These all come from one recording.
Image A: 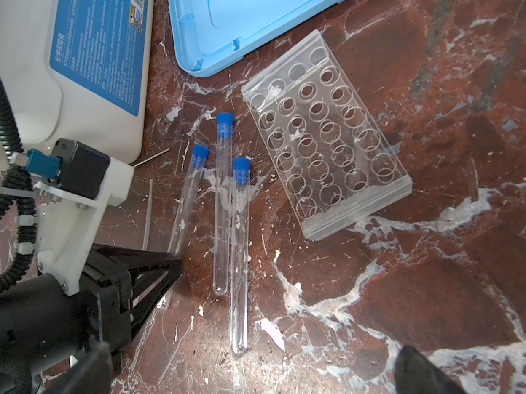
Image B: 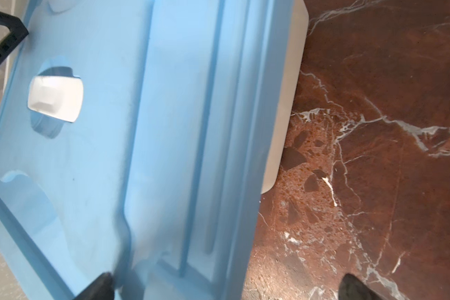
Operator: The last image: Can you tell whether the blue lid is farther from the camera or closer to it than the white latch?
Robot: closer
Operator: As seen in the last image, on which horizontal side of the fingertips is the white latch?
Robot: left
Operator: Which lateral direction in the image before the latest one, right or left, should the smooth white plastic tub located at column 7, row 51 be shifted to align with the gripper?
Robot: right
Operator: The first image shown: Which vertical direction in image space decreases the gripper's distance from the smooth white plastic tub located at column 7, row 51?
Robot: up
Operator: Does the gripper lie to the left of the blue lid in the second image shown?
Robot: Nope
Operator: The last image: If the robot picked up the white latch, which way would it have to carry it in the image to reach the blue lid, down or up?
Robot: down
